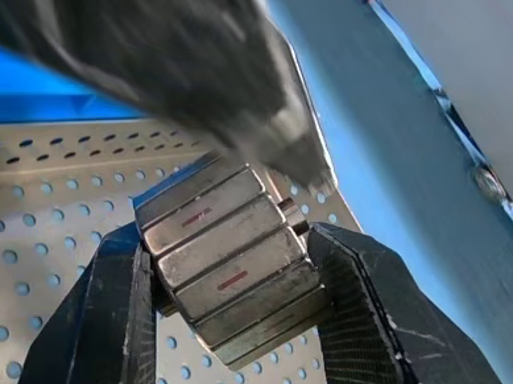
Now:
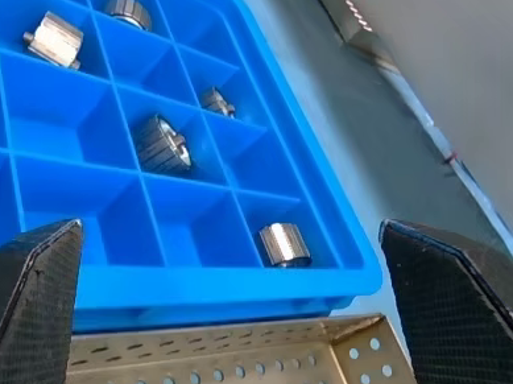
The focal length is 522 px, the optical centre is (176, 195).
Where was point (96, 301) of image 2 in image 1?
[42, 95]
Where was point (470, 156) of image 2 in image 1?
out of view
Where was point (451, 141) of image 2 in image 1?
out of view
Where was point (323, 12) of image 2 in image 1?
out of view
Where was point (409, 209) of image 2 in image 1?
[328, 44]
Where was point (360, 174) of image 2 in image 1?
[280, 16]
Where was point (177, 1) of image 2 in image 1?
out of view
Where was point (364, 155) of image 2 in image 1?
out of view
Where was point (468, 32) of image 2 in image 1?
out of view
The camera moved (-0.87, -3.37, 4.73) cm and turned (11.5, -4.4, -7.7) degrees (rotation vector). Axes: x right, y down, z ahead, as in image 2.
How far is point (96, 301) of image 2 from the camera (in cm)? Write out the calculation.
Same point in image 1: (42, 95)
Lens distortion: small
With the camera's turn undone = (42, 95) rotated by (-11.5, 4.4, 7.7) degrees = (93, 188)
Disparity in y = 188 - 301 = -113 px
Pixels from centre = 188 - 195 = -7 px
Depth = (focal length * move down - pixels from centre * move ahead) / disparity = (522 * (-3.37) - (-7) * 4.73) / (-113) = (-1759.14 - (-33.11)) / (-113) = -1726.03 / (-113) = 15.3 cm
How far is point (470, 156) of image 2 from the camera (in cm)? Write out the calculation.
Same point in image 1: out of view, so can't triangulate
Estimated depth ≈ 55.7 cm
